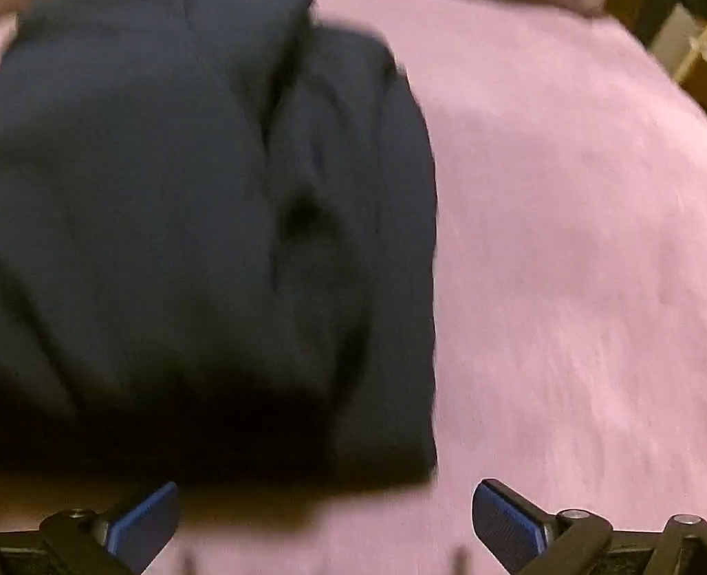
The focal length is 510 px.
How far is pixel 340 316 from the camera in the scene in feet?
0.484

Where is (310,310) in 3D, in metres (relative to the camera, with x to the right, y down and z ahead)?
(-0.011, 0.006, 0.138)

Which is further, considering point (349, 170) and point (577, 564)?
point (349, 170)

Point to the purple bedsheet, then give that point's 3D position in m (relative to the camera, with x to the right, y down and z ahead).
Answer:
(626,283), at (0.158, -0.007, 0.269)

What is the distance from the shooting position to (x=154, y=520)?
0.100 m

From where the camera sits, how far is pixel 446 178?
0.316 meters

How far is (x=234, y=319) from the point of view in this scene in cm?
13.0

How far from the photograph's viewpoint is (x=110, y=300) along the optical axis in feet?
0.436

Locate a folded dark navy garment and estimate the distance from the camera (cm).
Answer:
[152, 228], 14.2 cm

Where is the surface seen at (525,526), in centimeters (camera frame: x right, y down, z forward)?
(3.7, 4.9, 9.6)

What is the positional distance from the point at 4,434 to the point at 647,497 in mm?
263

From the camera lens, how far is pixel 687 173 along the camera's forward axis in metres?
0.372

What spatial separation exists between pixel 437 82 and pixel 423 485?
341 mm

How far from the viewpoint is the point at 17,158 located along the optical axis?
0.512 ft

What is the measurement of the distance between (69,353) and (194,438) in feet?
0.170

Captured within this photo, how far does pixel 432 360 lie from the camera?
202 mm

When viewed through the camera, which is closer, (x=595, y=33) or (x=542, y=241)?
(x=542, y=241)

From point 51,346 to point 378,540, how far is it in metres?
0.129
